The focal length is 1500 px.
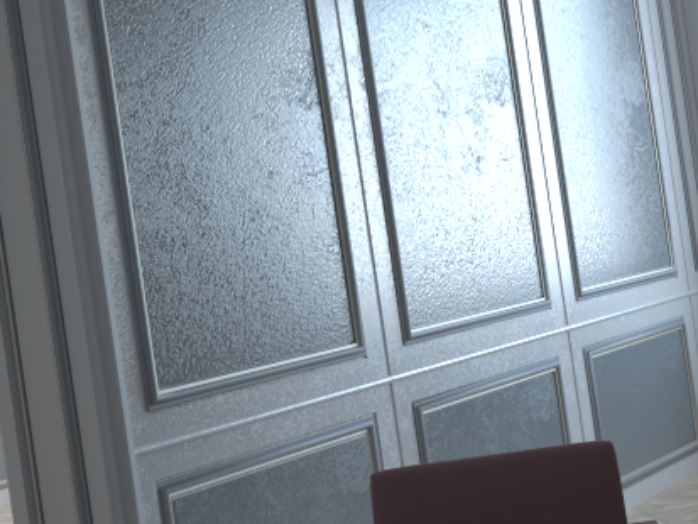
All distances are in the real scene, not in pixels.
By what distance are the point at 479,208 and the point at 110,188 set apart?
152 cm

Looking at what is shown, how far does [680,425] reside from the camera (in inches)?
216

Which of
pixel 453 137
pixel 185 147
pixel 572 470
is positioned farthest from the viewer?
pixel 453 137

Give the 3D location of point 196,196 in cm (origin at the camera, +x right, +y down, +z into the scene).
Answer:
(-35, -15, 353)

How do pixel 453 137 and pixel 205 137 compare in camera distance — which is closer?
pixel 205 137

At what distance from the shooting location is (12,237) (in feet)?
10.9

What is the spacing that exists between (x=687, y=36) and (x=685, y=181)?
63 cm

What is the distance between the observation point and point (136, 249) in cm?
333

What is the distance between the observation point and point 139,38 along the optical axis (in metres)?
3.43

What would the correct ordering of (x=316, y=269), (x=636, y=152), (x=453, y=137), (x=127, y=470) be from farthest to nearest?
(x=636, y=152)
(x=453, y=137)
(x=316, y=269)
(x=127, y=470)

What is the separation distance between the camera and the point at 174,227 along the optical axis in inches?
136

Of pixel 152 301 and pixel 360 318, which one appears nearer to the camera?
pixel 152 301

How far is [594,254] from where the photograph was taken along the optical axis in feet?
16.7

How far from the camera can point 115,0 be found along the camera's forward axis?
11.1ft

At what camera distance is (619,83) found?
213 inches

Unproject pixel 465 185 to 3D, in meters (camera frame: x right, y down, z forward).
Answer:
(0.35, -0.23, 4.48)

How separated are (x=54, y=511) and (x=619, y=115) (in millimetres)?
2810

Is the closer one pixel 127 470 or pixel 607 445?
pixel 607 445

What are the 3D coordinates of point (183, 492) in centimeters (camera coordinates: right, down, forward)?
(-37, 51, 339)

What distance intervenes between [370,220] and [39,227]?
3.55ft

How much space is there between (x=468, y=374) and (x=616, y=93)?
150 centimetres

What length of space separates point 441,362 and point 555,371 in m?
0.66

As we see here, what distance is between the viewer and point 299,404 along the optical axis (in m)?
3.74
